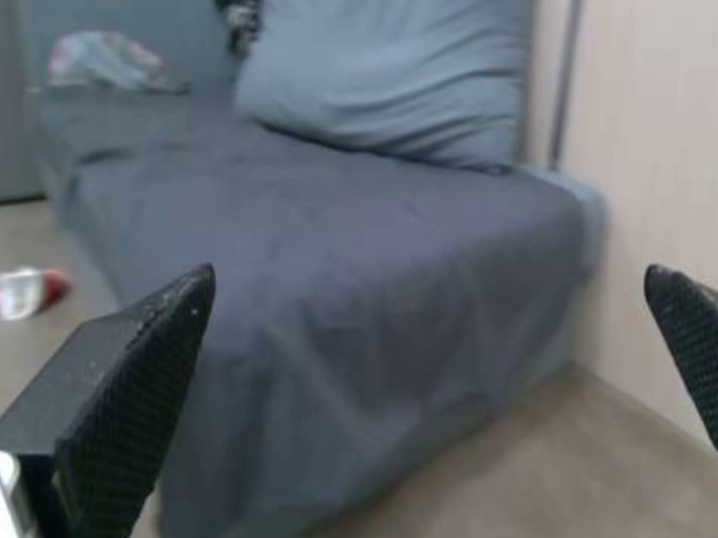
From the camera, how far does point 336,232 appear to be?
0.610 m

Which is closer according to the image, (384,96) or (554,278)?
(554,278)

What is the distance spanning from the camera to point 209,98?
1.270m

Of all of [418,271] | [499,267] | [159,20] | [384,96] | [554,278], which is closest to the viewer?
[418,271]

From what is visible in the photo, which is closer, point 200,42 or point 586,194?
point 586,194

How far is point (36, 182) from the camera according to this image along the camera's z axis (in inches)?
62.19

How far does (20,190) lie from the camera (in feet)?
5.103

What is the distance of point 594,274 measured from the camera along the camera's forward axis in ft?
3.089

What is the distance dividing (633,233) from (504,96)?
11.89 inches

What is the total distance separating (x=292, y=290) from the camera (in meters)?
0.494

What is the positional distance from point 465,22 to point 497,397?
0.531 meters

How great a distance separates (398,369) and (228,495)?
8.04 inches

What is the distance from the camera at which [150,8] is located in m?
1.481

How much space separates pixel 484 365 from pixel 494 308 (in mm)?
65

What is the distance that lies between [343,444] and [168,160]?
1.592 feet

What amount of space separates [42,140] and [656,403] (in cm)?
133.2

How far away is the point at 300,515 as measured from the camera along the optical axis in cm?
51.0

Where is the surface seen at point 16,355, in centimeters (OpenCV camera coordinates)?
(-61.9, 11.8, 92.4)

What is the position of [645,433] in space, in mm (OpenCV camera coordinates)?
(512, 221, 850)

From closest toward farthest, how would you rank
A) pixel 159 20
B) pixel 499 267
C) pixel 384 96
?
pixel 499 267, pixel 384 96, pixel 159 20

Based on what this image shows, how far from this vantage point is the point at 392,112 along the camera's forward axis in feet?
3.050

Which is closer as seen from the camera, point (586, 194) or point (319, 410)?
point (319, 410)

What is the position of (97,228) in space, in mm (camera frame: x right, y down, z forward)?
(-322, -38, 624)
